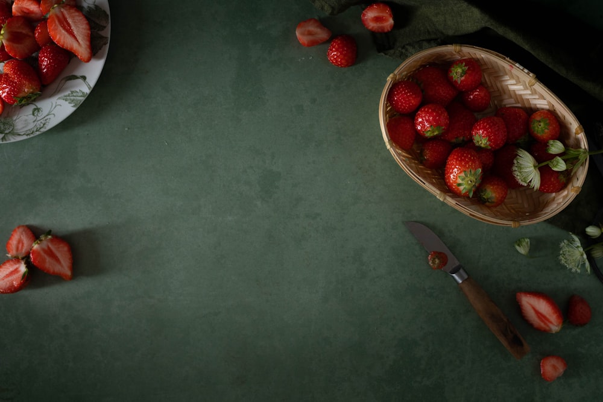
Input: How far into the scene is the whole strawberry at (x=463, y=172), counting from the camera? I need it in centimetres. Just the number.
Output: 50.5
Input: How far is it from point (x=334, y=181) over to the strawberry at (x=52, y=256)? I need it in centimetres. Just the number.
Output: 29.9
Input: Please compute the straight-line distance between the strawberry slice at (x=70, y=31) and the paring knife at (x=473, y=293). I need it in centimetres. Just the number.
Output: 46.7
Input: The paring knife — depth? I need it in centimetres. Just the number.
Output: 56.1
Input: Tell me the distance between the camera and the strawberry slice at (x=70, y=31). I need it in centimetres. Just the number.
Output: 53.1
